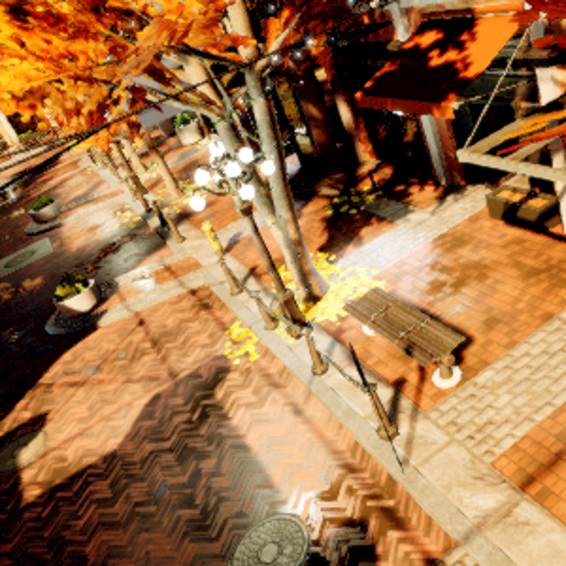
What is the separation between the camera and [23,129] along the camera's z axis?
44.3 meters

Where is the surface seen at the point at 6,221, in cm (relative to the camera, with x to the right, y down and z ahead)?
(-1130, -263, 2722)

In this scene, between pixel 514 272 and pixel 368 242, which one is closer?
pixel 514 272

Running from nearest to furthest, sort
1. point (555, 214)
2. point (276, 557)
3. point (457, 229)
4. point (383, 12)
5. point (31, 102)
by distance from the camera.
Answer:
1. point (276, 557)
2. point (31, 102)
3. point (555, 214)
4. point (457, 229)
5. point (383, 12)

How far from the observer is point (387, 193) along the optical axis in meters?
14.6

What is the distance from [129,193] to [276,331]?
46.1 ft

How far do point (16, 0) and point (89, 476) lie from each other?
24.6 feet

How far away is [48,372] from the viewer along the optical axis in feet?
45.3

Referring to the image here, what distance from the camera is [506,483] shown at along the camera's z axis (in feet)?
21.8

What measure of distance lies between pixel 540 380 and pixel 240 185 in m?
5.16

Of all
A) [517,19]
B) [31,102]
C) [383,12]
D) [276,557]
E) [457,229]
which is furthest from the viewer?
[383,12]

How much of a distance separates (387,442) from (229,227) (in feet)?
32.5

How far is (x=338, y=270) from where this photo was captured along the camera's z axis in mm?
12315

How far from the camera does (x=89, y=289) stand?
15.2 metres

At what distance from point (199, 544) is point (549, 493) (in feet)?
14.5

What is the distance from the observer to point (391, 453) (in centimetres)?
772

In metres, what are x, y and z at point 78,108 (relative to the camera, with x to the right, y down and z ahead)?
(-2.47, -2.18, 7.88)

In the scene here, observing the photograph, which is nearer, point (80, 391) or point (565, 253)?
point (565, 253)

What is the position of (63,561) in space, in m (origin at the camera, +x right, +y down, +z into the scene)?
(-2.87, 3.74, 8.82)

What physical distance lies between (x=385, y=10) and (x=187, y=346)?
8.21 m

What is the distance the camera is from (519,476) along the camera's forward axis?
668 centimetres

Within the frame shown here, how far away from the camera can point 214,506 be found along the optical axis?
8489 mm

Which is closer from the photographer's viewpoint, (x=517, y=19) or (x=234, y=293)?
(x=517, y=19)
